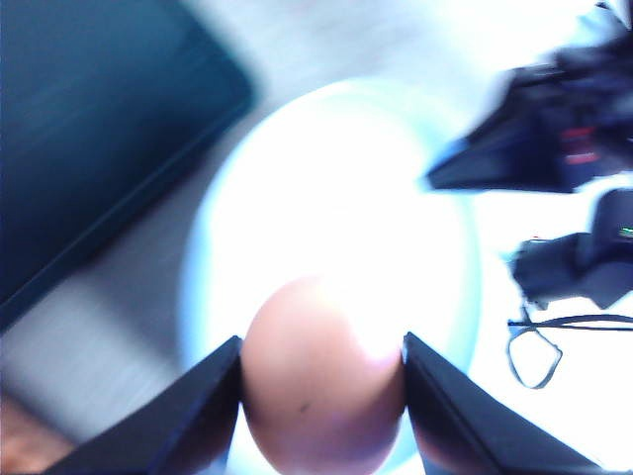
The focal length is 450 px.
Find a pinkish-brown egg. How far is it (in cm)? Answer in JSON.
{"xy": [323, 375], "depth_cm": 10.1}
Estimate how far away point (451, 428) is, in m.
0.083
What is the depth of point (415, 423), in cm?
10.4
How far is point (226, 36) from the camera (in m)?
0.346
